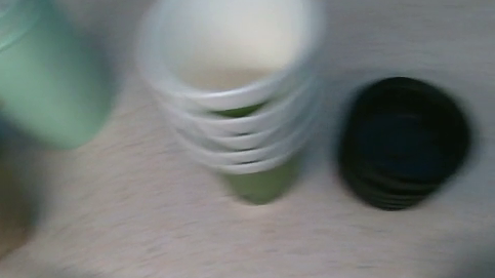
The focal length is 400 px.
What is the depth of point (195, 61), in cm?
23.9
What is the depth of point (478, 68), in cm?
36.0
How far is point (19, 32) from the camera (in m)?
0.297
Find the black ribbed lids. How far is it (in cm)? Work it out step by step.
Position in the image: (404, 144)
Edges: (355, 97), (442, 185)
Apparent span = √((442 − 355)² + (185 − 97)²) = 124 px
True span ≈ 8.9 cm
Depth = focal length × true span ÷ apparent span = 400 × 8.9 ÷ 124 = 28.7 cm
